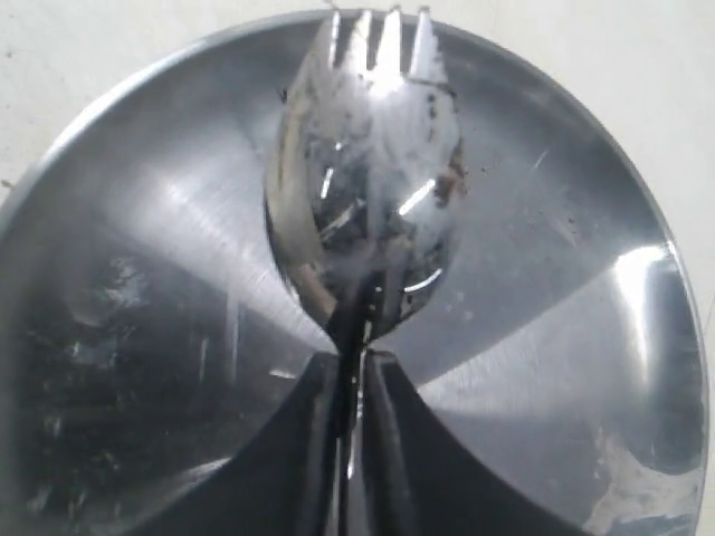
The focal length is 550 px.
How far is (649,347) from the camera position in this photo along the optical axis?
0.723 feet

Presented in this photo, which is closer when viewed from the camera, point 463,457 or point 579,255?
point 463,457

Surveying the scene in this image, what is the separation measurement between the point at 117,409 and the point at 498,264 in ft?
0.45

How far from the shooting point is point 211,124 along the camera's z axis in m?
0.16

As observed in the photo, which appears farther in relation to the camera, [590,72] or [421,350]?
[590,72]

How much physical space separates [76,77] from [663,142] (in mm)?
234

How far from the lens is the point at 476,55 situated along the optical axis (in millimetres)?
194

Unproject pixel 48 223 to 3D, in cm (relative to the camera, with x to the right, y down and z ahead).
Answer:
(-7.8, -0.5, 14.1)

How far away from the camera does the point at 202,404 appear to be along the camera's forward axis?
0.536 ft

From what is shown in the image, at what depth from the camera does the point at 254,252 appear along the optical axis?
0.567 ft

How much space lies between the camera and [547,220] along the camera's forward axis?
0.702ft

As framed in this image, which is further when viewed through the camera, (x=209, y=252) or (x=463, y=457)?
(x=209, y=252)

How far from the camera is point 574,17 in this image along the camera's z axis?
0.767 ft

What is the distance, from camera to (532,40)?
225mm

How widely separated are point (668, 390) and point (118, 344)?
0.661ft

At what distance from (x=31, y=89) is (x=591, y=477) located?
230 millimetres

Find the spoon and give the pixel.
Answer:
(364, 212)

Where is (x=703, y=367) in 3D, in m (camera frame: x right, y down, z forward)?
(0.136, 0.048, 0.219)
